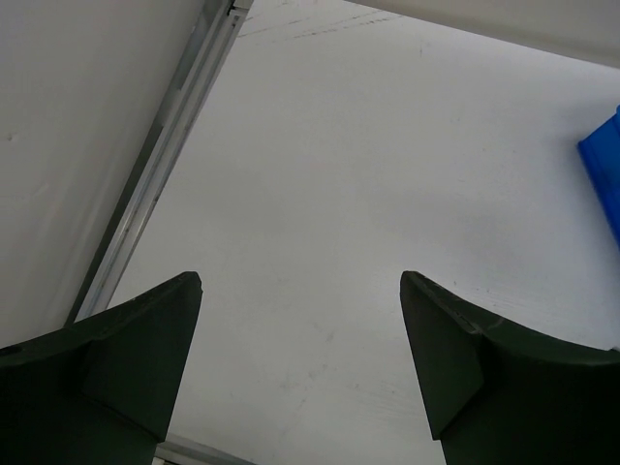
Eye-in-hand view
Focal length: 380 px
Is the point at 557,124 in excess of 800 mm from the lens?
a. Yes b. No
b
Compare the depth of the point at 396,236 and the point at 22,155. Which is farther?
a. the point at 22,155 b. the point at 396,236
b
Report the point-to-point distance between the point at 272,447 and the point at 557,124.
a. 364 mm b. 983 mm c. 598 mm
c
What's the length of the vector from the point at 247,364 to the point at 322,244?
a. 301 mm b. 178 mm
b
Which of these two is further from the camera: the point at 322,244, the point at 272,447?
a. the point at 322,244 b. the point at 272,447
a
I want to know how far the point at 120,261 is from the camera.
a. 511 mm b. 270 mm
a
Tell me how far into the scene the point at 247,364 sits, measured from the camera.
a. 461 mm b. 55 mm c. 227 mm d. 112 mm
a
I'm wondering how far the point at 120,261 is from the point at 396,236.
a. 375 mm b. 196 mm
a
